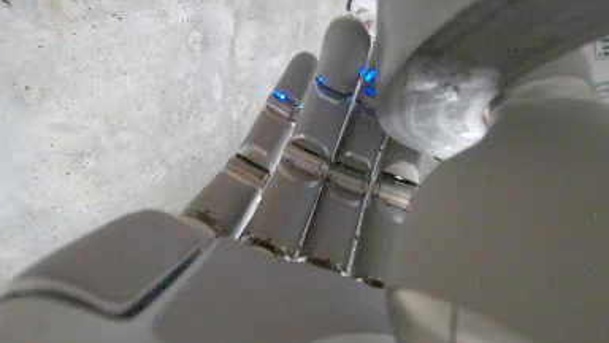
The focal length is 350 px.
The distance between the lens and the surface at (88,121) is 722 mm.
Of the surface at (354,175) and the surface at (440,30), the one farther from the camera is the surface at (354,175).
Looking through the camera, the surface at (289,56) is about 968 mm away.
The segment joining the surface at (88,121) and the surface at (440,30) has a length of 794 mm.
Seen from the camera, the surface at (279,208) lies at a depth of 107 mm.
